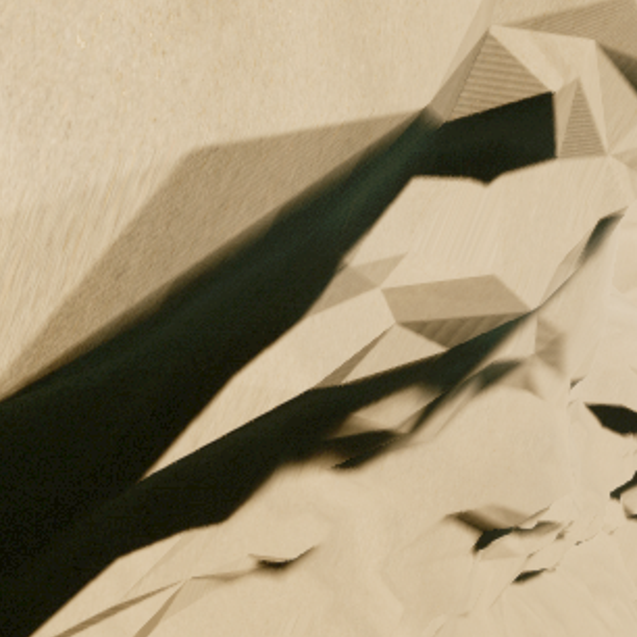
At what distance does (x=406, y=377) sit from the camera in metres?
5.36

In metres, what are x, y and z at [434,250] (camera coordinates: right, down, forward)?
(0.73, -0.44, 4.51)

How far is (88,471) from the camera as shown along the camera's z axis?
9.68 feet

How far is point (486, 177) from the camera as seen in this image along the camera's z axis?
4.51 metres

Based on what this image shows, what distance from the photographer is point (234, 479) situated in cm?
498

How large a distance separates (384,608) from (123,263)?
18.5 feet

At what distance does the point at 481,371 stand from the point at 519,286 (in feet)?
6.05

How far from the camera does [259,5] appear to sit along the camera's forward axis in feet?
6.10

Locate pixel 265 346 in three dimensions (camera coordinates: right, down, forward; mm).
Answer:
(-301, 153, 3551)

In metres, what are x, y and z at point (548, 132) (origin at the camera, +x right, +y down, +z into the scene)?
(1.44, -1.19, 4.55)

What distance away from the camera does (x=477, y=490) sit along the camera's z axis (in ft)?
23.1

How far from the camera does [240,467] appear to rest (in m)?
4.94

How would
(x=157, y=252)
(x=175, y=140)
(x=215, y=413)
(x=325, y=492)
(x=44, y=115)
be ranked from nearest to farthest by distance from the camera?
(x=44, y=115) < (x=175, y=140) < (x=157, y=252) < (x=215, y=413) < (x=325, y=492)

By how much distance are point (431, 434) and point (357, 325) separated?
3.00 m

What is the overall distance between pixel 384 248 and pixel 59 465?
2.35m

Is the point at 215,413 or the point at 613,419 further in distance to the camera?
the point at 613,419

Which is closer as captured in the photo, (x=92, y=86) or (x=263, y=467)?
(x=92, y=86)

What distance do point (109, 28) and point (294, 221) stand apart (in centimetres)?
116

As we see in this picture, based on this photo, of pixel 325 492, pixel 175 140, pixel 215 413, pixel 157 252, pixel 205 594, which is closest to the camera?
pixel 175 140

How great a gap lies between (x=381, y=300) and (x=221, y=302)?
1.83 m

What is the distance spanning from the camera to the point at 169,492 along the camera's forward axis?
172 inches

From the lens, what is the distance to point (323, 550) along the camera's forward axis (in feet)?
19.2

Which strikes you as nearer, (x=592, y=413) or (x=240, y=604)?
(x=240, y=604)
